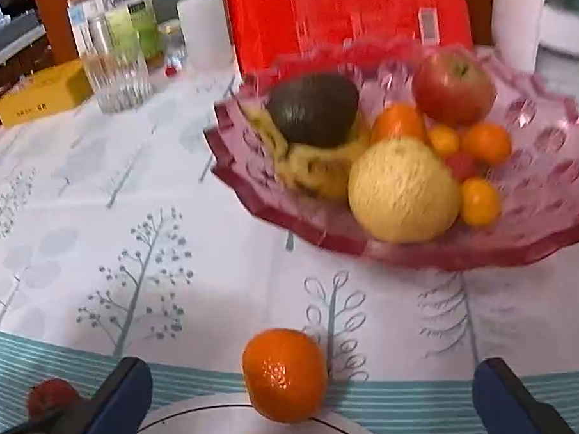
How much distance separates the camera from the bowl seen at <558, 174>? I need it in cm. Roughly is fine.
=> 23
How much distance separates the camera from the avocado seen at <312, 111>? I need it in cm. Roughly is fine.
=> 24
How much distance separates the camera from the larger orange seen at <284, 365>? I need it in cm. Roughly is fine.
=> 16
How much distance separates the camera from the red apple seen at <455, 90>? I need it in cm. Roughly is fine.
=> 26
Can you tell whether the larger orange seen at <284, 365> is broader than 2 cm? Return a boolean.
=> True
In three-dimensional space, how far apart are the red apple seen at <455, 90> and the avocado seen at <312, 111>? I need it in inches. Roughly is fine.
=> 4
